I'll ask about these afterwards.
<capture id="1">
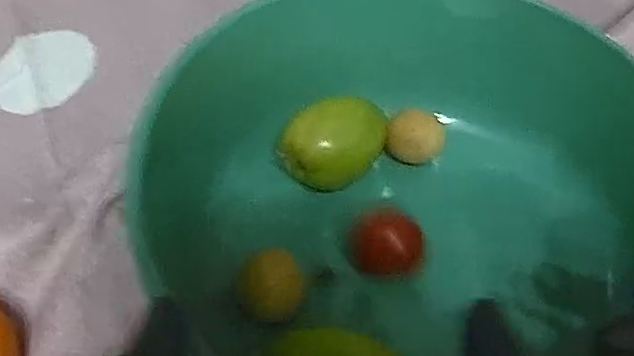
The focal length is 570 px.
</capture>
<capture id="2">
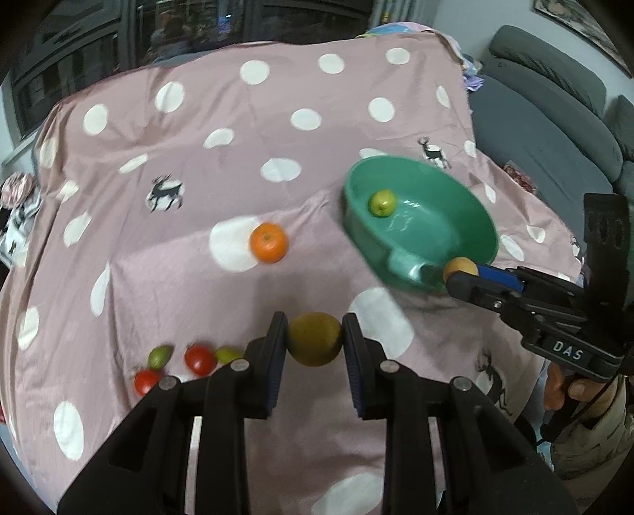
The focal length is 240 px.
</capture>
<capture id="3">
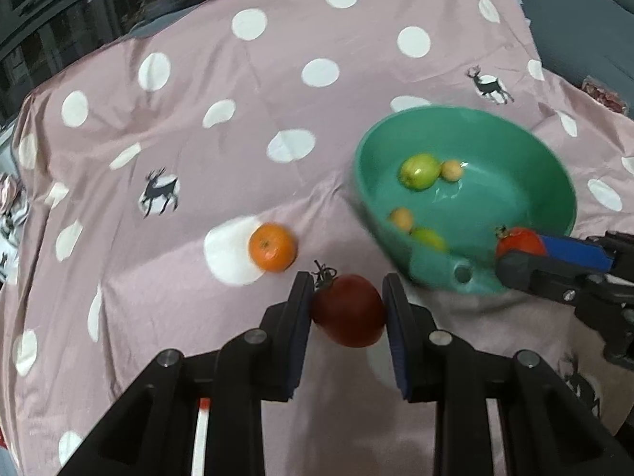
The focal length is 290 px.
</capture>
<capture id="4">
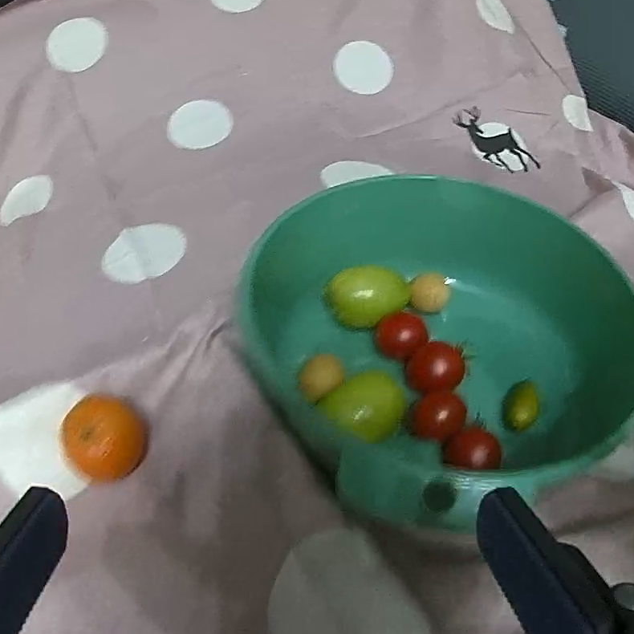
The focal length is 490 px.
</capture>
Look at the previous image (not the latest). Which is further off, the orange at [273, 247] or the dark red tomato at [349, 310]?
the orange
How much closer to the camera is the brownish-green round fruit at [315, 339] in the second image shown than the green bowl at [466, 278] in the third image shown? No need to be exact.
0.07 m
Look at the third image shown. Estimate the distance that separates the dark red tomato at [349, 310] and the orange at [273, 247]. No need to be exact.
approximately 0.16 m
